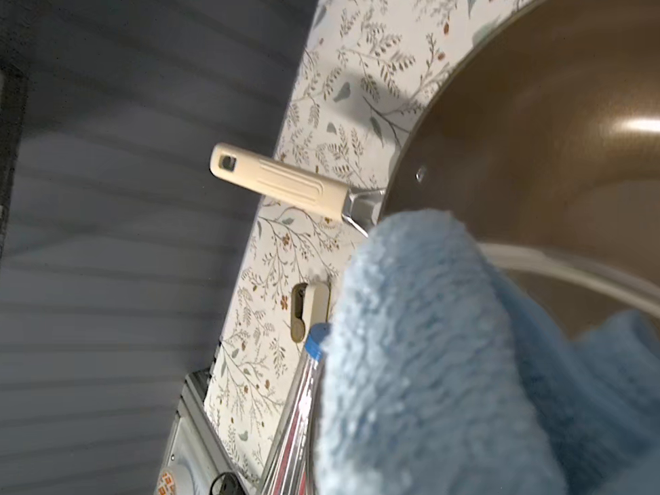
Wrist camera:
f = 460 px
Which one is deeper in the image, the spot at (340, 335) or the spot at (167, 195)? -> spot at (167, 195)
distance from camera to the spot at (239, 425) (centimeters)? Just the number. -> 67.7
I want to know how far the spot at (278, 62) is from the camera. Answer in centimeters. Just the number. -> 69.6
